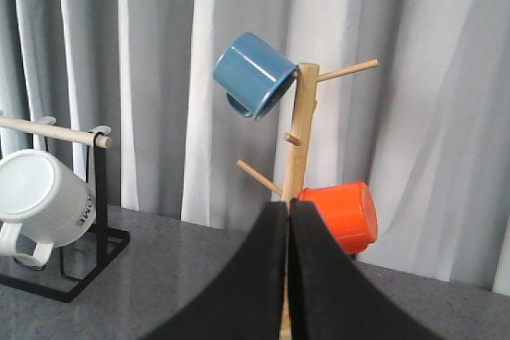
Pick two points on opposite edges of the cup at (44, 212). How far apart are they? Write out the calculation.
Real size ≈ 12.3 cm
Endpoints: (44, 151), (44, 264)
Size in pixels = 264 − 151 = 113 px
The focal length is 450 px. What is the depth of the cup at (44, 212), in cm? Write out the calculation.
Depth = focal length × real size / size in pixels = 450 × 12.3 / 113 = 49.0 cm
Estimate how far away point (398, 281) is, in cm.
60.8
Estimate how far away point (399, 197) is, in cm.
59.2
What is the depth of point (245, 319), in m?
0.064
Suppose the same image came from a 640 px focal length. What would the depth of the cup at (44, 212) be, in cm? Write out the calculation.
Depth = focal length × real size / size in pixels = 640 × 12.3 / 113 = 69.7 cm
